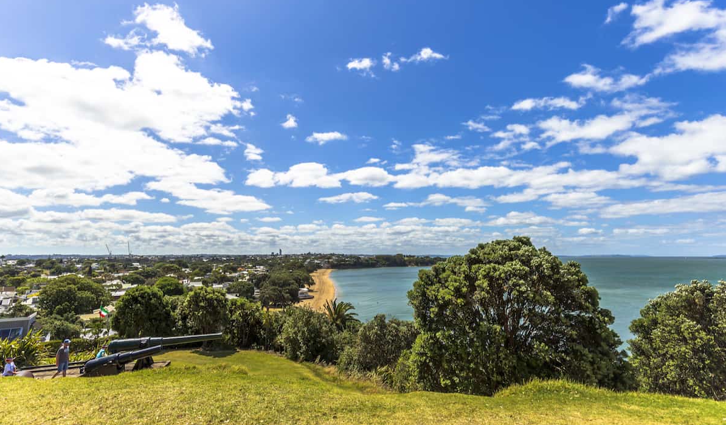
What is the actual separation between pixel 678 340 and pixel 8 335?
1788 inches

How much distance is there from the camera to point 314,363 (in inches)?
1022

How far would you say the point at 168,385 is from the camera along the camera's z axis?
10.6 metres

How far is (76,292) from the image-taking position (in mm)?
65324

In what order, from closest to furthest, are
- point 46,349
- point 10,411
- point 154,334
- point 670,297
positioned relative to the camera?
point 10,411 < point 670,297 < point 46,349 < point 154,334

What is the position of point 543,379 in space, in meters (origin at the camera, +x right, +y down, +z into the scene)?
(6.81, 6.35, 12.28)

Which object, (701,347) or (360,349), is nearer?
(701,347)

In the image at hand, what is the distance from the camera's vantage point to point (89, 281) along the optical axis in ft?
248

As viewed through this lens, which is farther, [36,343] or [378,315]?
[378,315]

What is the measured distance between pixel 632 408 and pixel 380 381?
1346 centimetres

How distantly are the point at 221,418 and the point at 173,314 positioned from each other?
30.1 meters

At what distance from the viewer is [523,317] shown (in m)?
14.1

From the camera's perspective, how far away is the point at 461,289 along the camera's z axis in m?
14.6

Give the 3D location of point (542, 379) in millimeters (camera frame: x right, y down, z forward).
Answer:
(6776, 6382, 12351)

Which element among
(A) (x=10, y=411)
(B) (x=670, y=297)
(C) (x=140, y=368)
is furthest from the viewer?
(B) (x=670, y=297)

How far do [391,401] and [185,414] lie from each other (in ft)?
18.8

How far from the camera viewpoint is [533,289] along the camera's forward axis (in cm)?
1345

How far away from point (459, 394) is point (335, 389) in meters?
4.97

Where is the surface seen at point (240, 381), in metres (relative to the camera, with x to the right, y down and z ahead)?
(-4.46, 6.20, 11.74)

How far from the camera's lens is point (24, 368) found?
1400 centimetres

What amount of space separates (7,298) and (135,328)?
67.6 m

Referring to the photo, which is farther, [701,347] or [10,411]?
[701,347]

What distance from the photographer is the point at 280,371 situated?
2176cm
